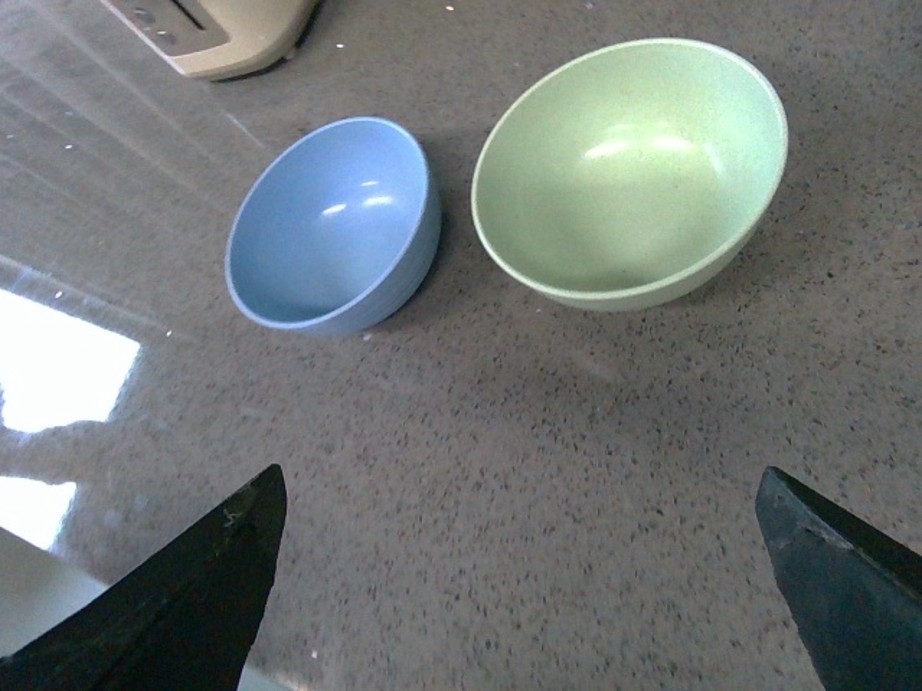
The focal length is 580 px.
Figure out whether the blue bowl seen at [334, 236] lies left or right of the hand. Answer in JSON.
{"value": "left"}
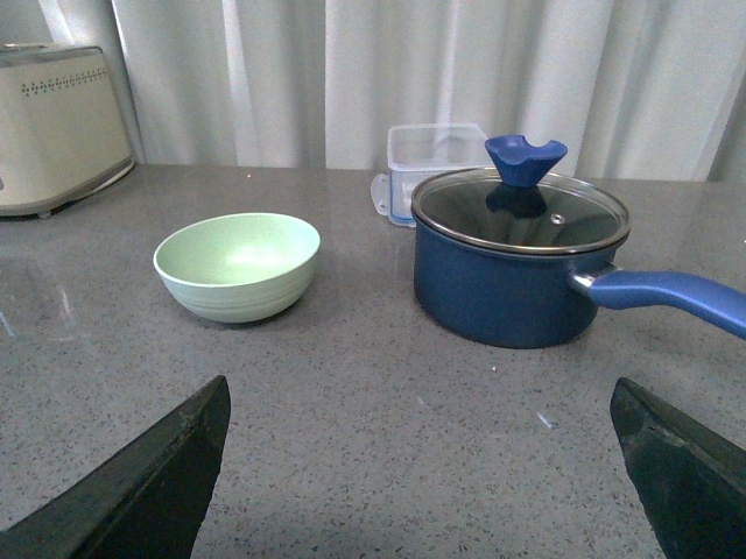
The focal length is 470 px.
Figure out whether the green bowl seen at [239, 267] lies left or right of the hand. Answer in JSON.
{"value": "left"}
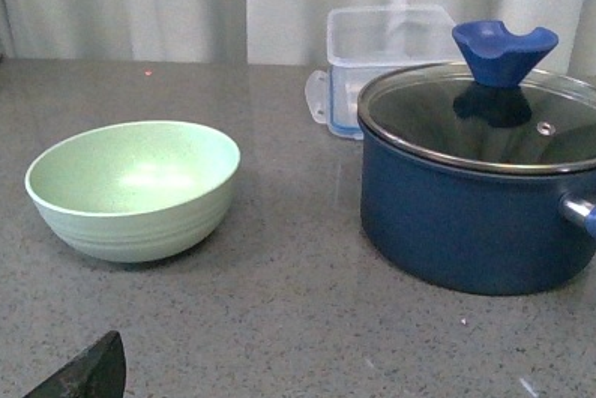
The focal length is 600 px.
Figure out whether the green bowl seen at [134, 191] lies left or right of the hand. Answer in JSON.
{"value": "left"}
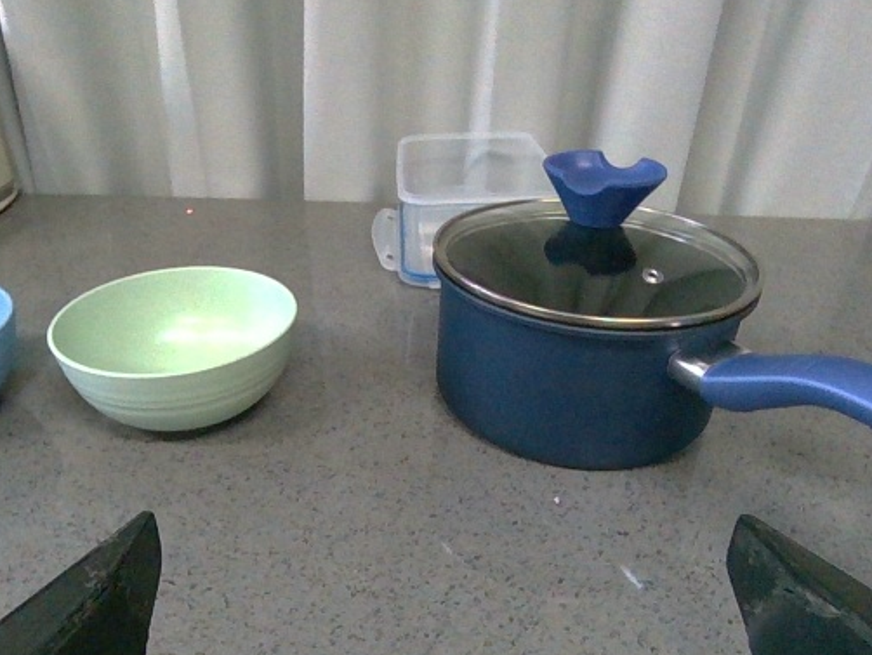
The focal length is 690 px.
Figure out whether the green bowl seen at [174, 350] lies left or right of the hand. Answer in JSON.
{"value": "left"}
